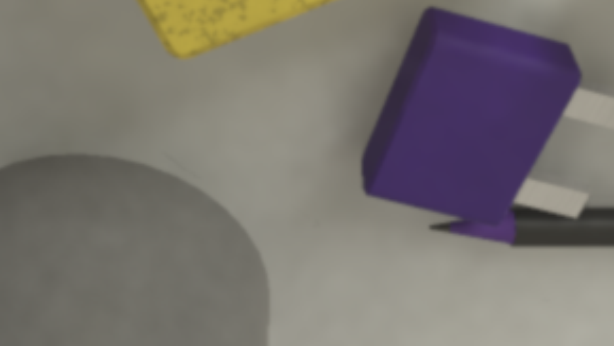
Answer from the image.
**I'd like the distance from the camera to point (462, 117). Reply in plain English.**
0.181 m.

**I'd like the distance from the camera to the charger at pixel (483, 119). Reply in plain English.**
0.182 m.

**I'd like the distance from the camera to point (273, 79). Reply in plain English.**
0.192 m.

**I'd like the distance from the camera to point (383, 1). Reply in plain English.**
0.183 m.

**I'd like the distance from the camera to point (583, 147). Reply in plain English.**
0.203 m.

